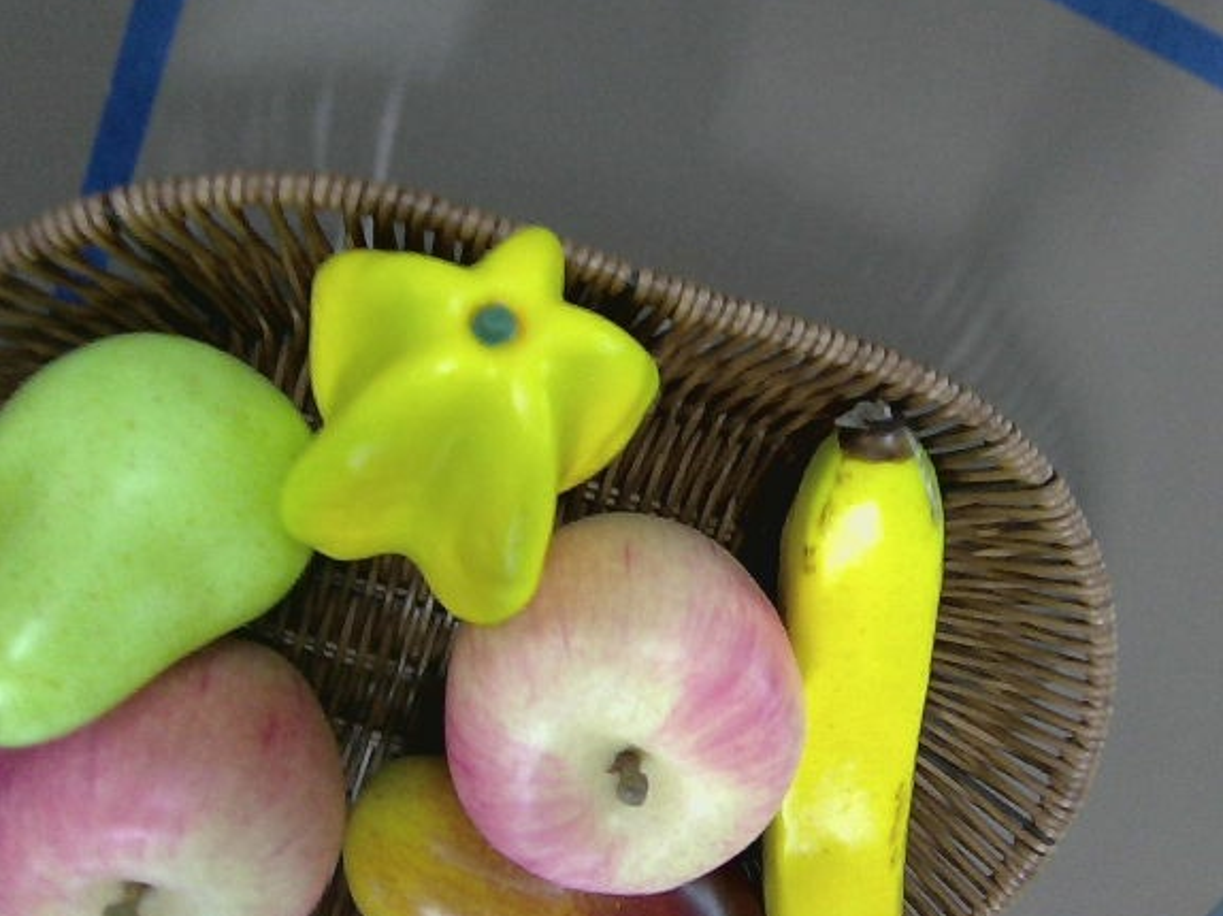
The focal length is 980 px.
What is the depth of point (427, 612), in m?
0.259
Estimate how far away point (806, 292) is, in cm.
24.5
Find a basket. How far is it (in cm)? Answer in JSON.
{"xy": [201, 256], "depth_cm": 20.6}
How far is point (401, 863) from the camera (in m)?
0.230
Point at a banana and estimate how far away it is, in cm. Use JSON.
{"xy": [863, 522], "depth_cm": 20.8}
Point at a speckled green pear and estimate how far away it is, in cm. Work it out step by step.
Location: (120, 531)
Edges: (14, 395), (179, 656)
Apparent size = √((179 - 14)² + (656 - 395)²) = 309 px
Actual size ≈ 6.1 cm
Distance = focal length × actual size / apparent size = 980 × 6.1 / 309 = 19.3 cm
